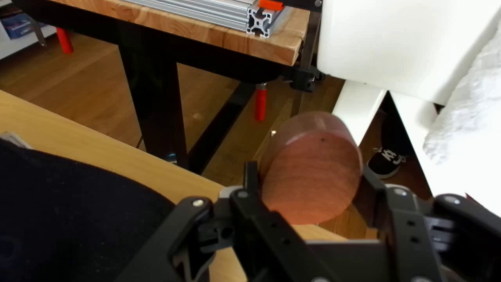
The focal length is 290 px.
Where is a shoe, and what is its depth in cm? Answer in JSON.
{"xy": [386, 161], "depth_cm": 133.0}
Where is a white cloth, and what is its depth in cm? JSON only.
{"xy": [469, 113], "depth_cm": 17.9}
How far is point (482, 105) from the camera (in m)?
0.17
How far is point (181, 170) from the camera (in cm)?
23.9
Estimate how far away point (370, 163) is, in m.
1.35
